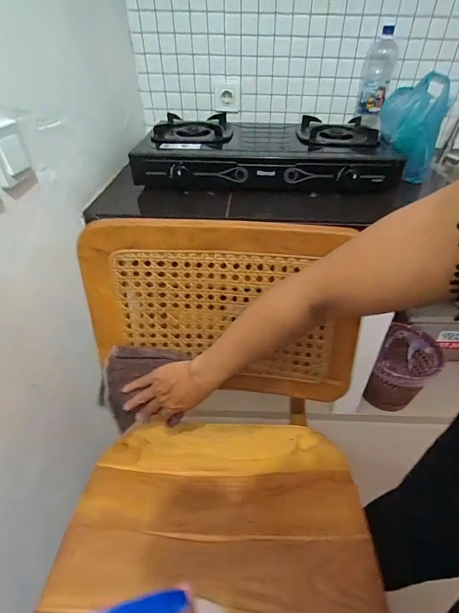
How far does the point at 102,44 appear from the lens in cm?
109.9

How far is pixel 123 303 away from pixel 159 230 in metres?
0.116

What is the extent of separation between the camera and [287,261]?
42.0cm

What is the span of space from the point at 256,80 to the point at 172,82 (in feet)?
0.933

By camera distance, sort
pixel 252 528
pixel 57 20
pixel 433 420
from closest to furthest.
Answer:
pixel 252 528
pixel 57 20
pixel 433 420

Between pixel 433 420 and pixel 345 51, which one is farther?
pixel 433 420

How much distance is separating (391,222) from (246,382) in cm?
34.3

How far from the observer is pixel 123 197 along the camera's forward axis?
0.879 m

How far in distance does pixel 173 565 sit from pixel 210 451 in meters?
0.168

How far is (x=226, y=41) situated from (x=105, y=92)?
1.541ft

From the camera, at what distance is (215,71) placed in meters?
1.077

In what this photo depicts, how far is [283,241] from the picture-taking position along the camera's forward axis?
411 millimetres

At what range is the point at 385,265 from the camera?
23.0 cm

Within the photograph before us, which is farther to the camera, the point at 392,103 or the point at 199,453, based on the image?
the point at 392,103

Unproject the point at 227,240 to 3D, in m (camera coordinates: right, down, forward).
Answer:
(-0.002, -0.085, 0.419)

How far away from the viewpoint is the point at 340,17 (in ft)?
2.961

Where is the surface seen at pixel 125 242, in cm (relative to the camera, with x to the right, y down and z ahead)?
(-13.0, -8.1, 42.2)

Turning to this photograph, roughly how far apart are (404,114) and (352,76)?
1.174 ft

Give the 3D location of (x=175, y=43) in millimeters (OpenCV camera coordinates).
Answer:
(-170, -835, 1044)

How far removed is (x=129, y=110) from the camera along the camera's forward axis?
1.207 metres

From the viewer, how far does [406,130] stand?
0.770 meters

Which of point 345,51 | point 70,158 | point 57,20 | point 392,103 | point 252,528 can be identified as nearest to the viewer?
point 252,528

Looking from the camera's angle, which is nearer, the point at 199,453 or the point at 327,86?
the point at 199,453
